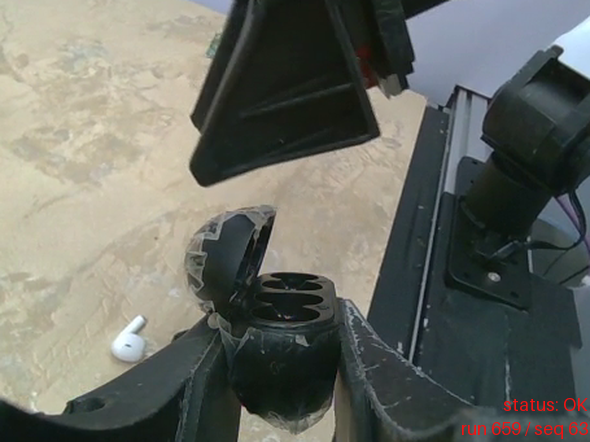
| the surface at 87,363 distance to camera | 27.5cm |
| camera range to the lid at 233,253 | 10.7cm |
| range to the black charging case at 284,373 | 10.3cm |
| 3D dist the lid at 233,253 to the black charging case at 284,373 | 2.7cm |
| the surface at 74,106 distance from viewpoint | 44.3cm |
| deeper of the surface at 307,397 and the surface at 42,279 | the surface at 42,279 |
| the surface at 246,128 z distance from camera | 20.4cm |
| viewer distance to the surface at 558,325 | 38.0cm |
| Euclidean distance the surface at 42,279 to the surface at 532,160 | 34.3cm |
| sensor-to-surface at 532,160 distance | 36.8cm |
